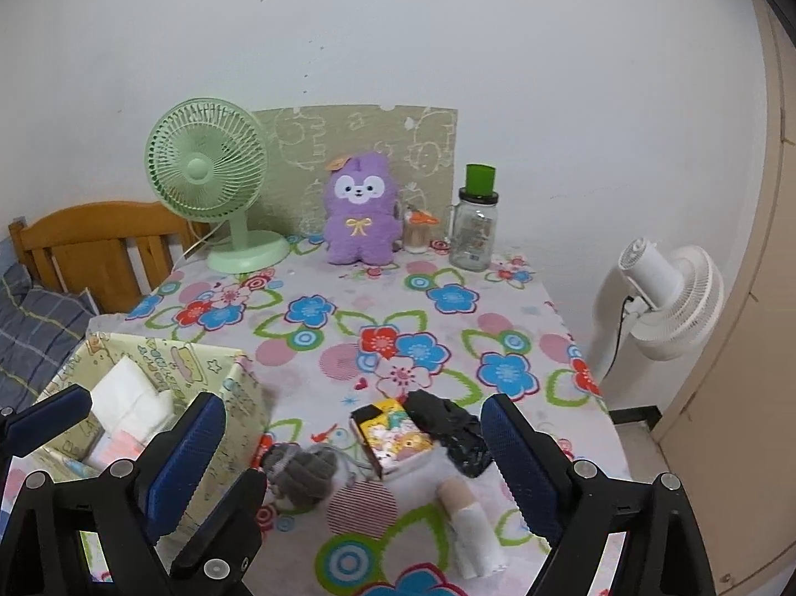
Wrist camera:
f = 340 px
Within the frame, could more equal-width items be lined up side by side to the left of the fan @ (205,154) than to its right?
No.
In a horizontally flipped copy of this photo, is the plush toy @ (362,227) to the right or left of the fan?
Left.
